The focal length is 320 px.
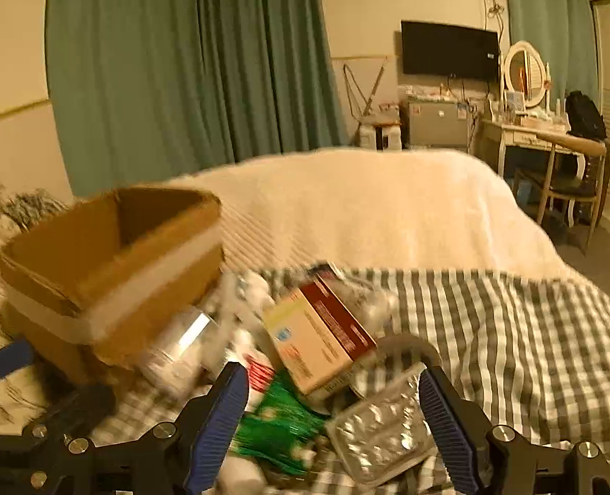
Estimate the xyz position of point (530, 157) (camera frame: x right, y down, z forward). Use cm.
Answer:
(140.1, -62.8, 159.0)

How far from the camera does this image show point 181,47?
163.5 cm

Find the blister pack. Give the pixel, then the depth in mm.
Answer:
[381,434], 194 mm

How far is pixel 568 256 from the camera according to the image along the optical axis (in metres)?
1.38

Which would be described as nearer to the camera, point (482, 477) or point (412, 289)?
point (482, 477)

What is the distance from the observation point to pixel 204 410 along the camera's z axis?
0.08m

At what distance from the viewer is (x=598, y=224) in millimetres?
1602

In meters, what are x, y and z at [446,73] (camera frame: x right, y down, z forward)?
(0.926, -1.241, 1.793)

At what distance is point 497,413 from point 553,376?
7.4 centimetres

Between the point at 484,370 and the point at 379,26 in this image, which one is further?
the point at 379,26

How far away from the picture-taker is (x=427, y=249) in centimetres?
41.9

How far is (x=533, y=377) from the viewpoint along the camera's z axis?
190 mm

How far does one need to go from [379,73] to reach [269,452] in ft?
7.45

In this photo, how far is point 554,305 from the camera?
0.25 meters

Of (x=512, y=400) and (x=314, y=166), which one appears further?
(x=314, y=166)

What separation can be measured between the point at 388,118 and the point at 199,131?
121.2 cm

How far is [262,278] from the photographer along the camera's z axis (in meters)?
0.37
